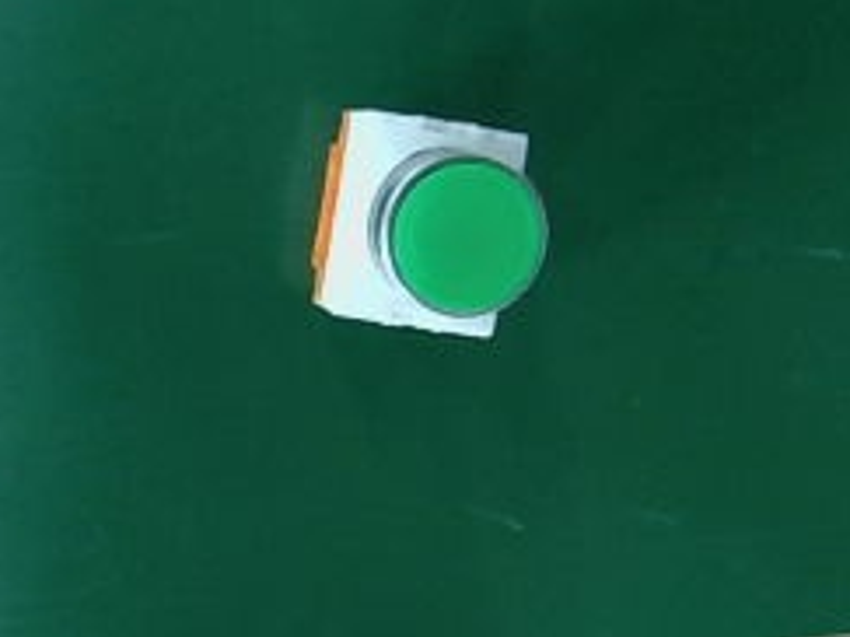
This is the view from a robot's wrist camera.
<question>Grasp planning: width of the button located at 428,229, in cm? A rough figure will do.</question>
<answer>Around 3cm.</answer>
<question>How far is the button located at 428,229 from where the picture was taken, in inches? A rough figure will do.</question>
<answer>Around 11in.</answer>
